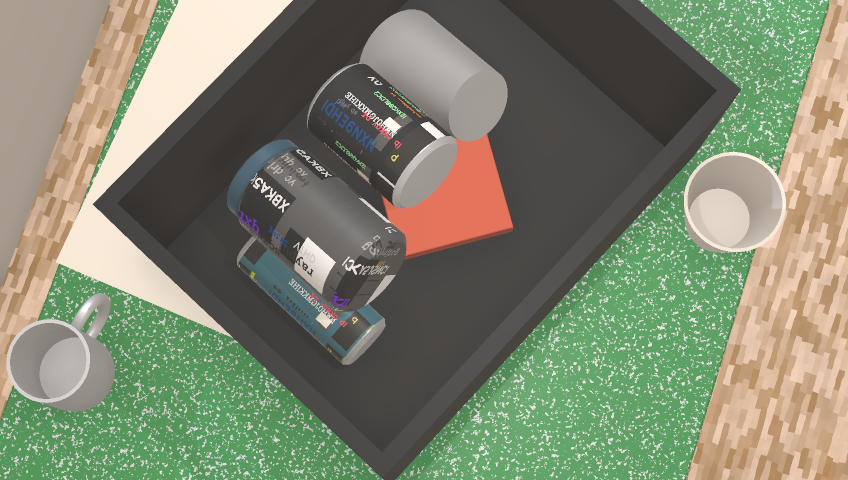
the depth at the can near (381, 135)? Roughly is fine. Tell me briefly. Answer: Maybe 1.3 meters.
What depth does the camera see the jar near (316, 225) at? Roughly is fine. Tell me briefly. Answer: 1.3 meters, roughly.
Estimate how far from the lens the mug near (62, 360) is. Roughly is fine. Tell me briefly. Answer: Around 1.4 meters.
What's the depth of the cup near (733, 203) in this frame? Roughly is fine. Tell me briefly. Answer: Roughly 1.4 meters from the viewpoint.
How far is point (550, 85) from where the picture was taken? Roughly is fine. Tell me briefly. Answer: Maybe 1.5 meters.
